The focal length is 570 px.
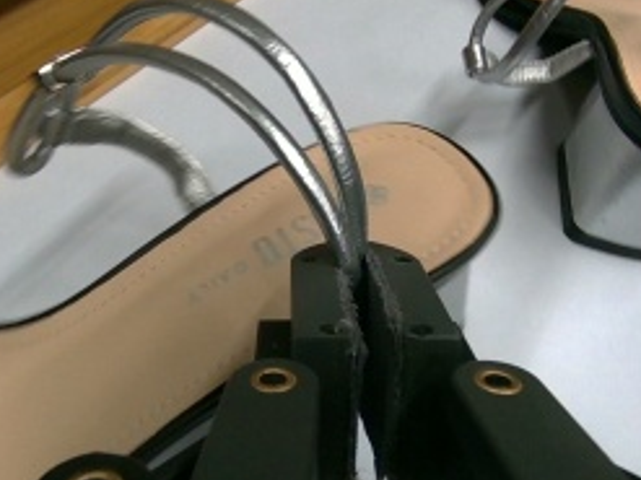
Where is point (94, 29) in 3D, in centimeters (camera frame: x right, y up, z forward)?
(-10.4, 9.6, 25.6)

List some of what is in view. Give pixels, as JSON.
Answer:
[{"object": "tan insole", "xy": [141, 317]}]

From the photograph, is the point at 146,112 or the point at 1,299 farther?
the point at 146,112

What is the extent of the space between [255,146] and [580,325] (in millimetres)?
134

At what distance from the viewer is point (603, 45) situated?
0.205 meters

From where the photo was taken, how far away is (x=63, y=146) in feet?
0.716

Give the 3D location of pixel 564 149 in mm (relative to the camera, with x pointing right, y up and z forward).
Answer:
(95, 35, 223)

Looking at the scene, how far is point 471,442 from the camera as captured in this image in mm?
63

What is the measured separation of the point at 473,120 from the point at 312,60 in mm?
78

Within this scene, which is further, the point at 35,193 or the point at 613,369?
the point at 35,193

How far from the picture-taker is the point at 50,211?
20.0 centimetres

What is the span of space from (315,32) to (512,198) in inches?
5.02

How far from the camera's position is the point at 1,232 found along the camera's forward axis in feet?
0.633

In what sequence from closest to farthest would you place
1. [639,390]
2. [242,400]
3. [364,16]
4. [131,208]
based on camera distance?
[242,400]
[639,390]
[131,208]
[364,16]

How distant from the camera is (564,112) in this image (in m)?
0.246

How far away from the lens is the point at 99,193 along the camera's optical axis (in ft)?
0.676

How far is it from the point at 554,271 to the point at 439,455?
0.135 metres

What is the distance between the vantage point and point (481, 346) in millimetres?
177
